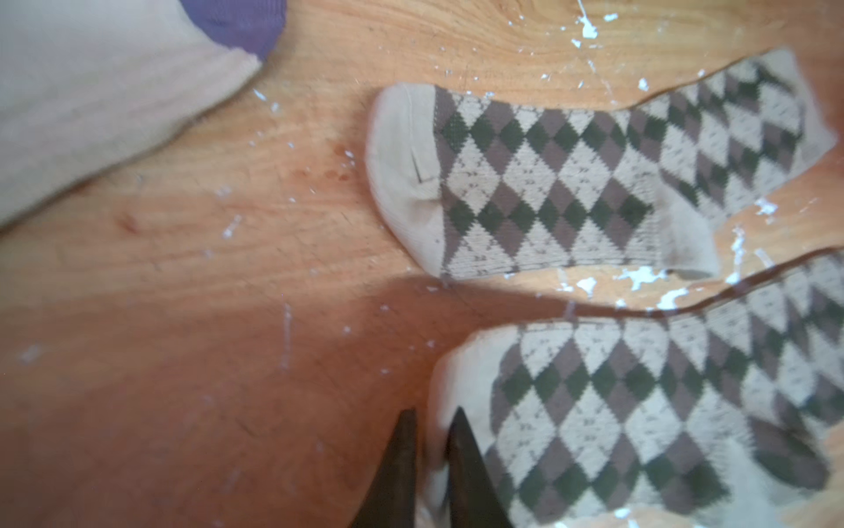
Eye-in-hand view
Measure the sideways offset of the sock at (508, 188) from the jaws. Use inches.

right 1.5

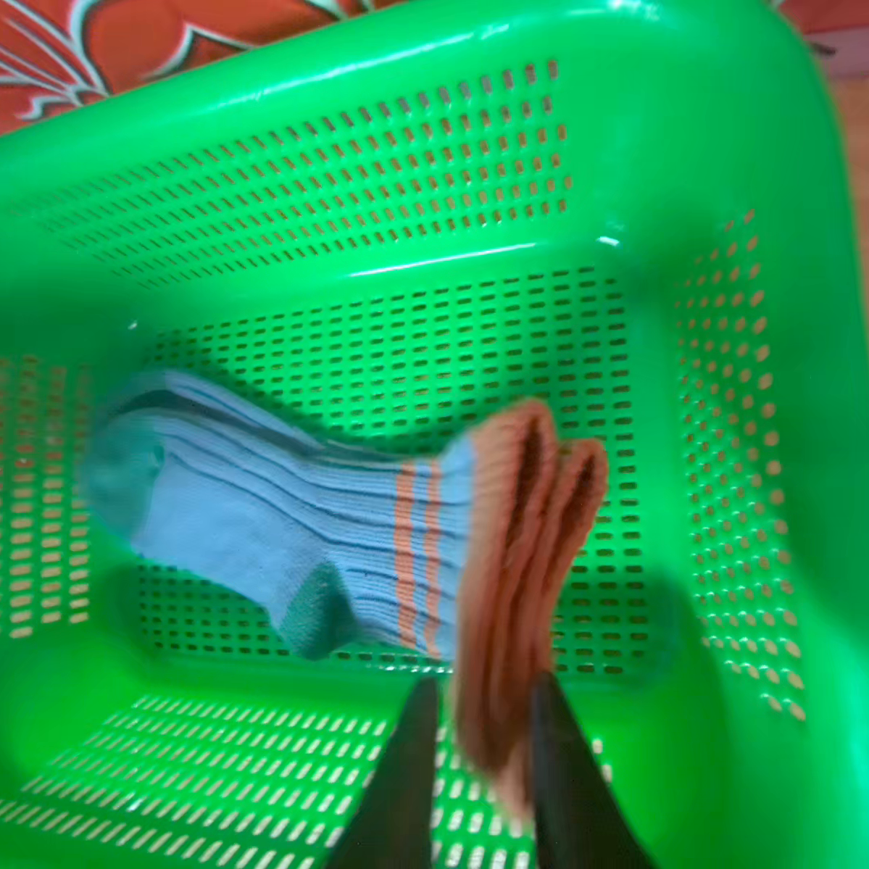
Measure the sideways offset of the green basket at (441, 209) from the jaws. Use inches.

left 0.9

